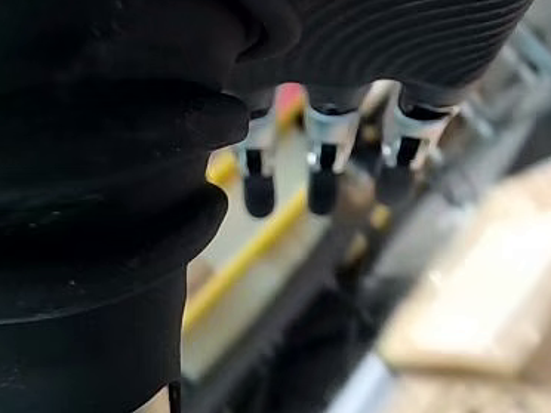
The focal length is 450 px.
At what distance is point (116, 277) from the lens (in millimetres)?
61

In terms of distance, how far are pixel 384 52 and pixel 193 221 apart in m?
0.050

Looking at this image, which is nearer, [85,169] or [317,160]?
[85,169]

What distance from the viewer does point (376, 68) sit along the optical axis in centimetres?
9.5

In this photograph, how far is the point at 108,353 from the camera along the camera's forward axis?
73 mm

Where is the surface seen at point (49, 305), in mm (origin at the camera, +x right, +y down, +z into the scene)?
(-30, 13, 58)

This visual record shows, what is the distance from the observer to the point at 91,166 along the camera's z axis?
5.2 cm

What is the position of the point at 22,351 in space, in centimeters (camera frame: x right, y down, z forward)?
(-4.0, 2.3, 6.8)

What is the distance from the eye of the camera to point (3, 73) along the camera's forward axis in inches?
1.88

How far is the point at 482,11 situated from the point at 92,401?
9.3cm

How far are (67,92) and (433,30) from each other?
0.062 meters

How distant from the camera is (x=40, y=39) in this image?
47 mm

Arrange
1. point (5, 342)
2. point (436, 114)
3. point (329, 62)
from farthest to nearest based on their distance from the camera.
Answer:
point (436, 114)
point (329, 62)
point (5, 342)

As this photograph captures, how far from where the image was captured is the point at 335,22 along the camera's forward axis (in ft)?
0.264

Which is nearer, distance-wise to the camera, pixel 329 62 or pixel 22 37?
pixel 22 37

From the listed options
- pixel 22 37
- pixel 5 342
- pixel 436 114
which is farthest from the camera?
pixel 436 114

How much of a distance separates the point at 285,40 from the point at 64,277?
4.7 centimetres

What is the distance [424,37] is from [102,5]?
0.058 m

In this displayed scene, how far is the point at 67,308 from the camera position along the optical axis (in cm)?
5.9

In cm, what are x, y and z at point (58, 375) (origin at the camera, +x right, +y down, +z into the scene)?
(-3.6, 2.8, 7.0)

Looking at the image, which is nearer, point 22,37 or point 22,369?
point 22,37

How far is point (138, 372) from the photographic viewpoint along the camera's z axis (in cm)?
7.8

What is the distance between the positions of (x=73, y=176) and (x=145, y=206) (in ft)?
0.045
